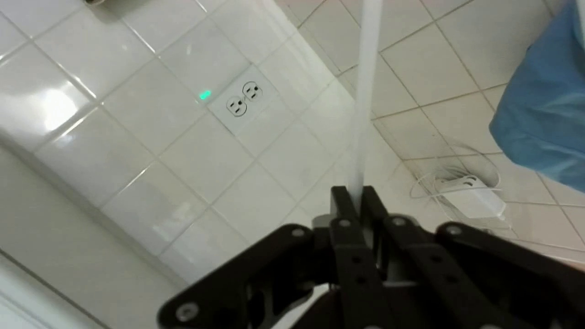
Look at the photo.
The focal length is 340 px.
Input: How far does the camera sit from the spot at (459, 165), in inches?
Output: ~23.1 inches
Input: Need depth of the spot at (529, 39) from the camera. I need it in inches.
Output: ~14.0 inches
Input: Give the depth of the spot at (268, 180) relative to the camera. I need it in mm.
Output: ~588 millimeters
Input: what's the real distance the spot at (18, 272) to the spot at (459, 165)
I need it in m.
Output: ~0.599 meters
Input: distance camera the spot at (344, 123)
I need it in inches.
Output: ~25.5 inches
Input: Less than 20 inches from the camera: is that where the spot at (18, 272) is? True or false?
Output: true
